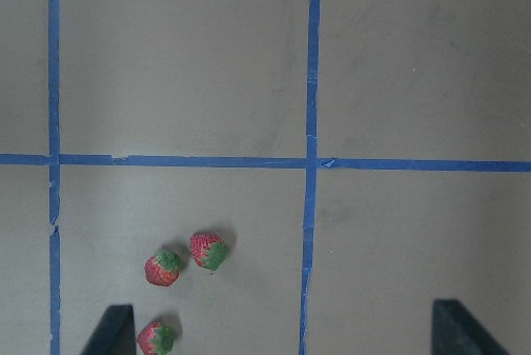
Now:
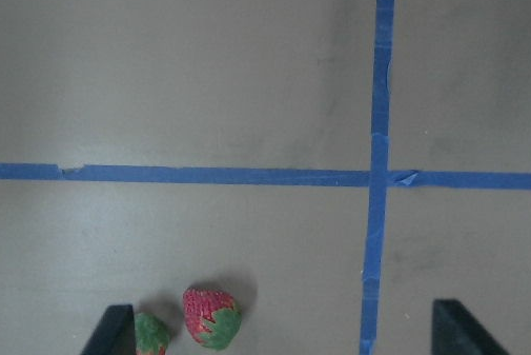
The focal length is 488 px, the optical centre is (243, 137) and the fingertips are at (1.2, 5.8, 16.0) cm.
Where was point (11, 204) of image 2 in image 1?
[80, 181]
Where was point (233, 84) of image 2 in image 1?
[222, 105]
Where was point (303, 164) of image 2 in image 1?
[265, 154]
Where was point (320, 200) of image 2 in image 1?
[275, 177]
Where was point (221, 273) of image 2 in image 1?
[213, 224]
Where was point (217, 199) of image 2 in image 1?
[211, 177]
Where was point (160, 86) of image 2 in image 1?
[177, 106]
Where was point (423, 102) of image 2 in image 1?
[337, 116]
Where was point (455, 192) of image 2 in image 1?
[359, 171]
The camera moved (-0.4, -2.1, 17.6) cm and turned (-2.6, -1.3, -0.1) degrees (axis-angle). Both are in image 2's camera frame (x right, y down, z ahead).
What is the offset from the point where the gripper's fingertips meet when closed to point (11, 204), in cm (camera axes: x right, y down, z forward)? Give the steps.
Match in image 1: (80, 181)
Lens distortion: small
With the camera's turn undone = (80, 181) rotated by (2.6, 1.3, 0.1) degrees = (93, 158)
Parallax in x = 93 − 11 = 82 px
Pixels from centre = 93 − 243 = -150 px
Depth = (focal length × move right − pixels from centre × move ahead) / parallax = (488 × (-0.4) − (-150) × 17.6) / 82 = (-195.2 − (-2640)) / 82 = 2444.8 / 82 = 29.8 cm
Right of the camera = (x − centre x) × depth / focal length = (11 − 243) × 29.8 / 488 = -14.2 cm
Down from the camera = (y − centre y) × depth / focal length = (204 − 137) × 29.8 / 488 = 4.1 cm
From the fingertips = (right, down, depth) − fingertips = (-14.2, 4.1, 29.8) − (1.2, 5.8, 16.0) = (-15.4, -1.7, 13.8) cm
Is that point where the fingertips would close? no
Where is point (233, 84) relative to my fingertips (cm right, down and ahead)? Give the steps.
Match in image 1: (222, 105)
Lens distortion: small
With the camera's turn undone = (222, 105) rotated by (2.6, 1.3, 0.1) degrees = (233, 83)
Parallax in y = 83 − 84 = -1 px, too small to triangulate
Estimated depth ≈ 28.1 cm
Right of the camera = (x − centre x) × depth / focal length = (233 − 243) × 28.1 / 488 = -0.6 cm
Down from the camera = (y − centre y) × depth / focal length = (84 − 137) × 28.1 / 488 = -3.1 cm
From the fingertips = (right, down, depth) − fingertips = (-0.6, -3.1, 28.1) − (1.2, 5.8, 16.0) = (-1.8, -8.9, 12.1) cm
Is that point where the fingertips would close? no
